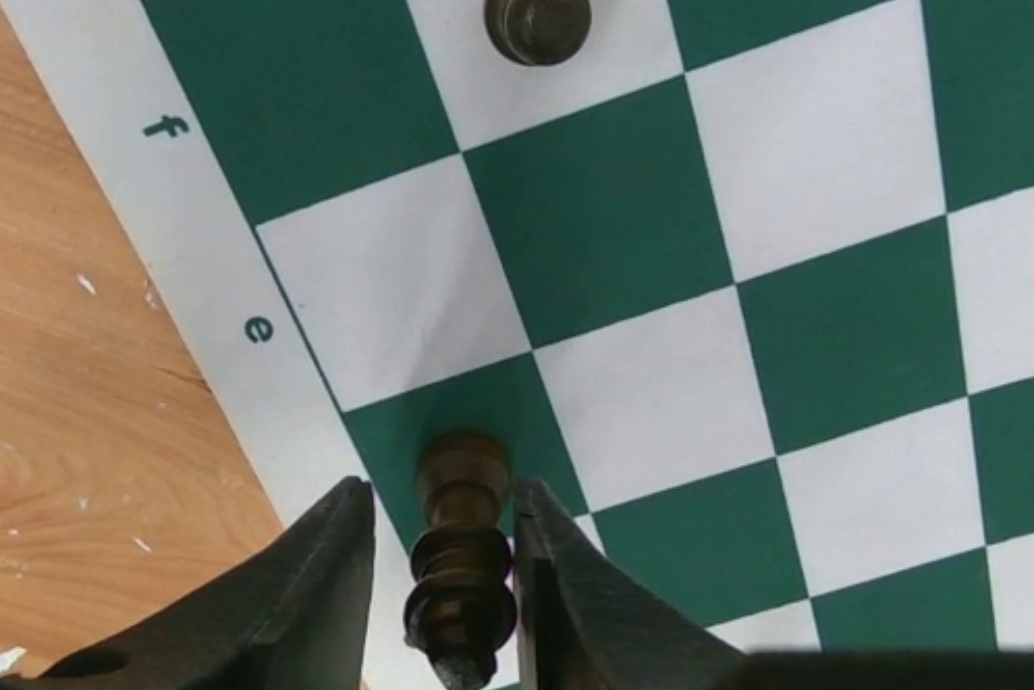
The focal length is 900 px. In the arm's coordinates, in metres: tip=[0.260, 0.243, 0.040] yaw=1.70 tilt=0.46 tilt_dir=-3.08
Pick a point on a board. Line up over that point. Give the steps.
Board: pixel (868, 269)
Spot straight below the gripper: (441, 500)
Gap right in the picture: about 0.075 m
Gap up in the picture: about 0.034 m
Picture right, in the arm's axes = (cos(yaw), sin(yaw)) = (cos(1.70), sin(1.70)) = (-0.129, 0.992)
Picture up, in the arm's axes = (-sin(yaw), cos(yaw)) = (-0.992, -0.129)
Move = gap right * picture right + gap up * picture up = 0.075 * (-0.129, 0.992) + 0.034 * (-0.992, -0.129) = (-0.043, 0.070) m
Goal = tip + move = (0.260, 0.243) + (-0.043, 0.070) = (0.217, 0.313) m
Length of the move = sqrt((-0.043)^2 + 0.070^2) = 0.082 m
Lined up before the move (within 0.02 m)? 0.082 >= 0.02, so no
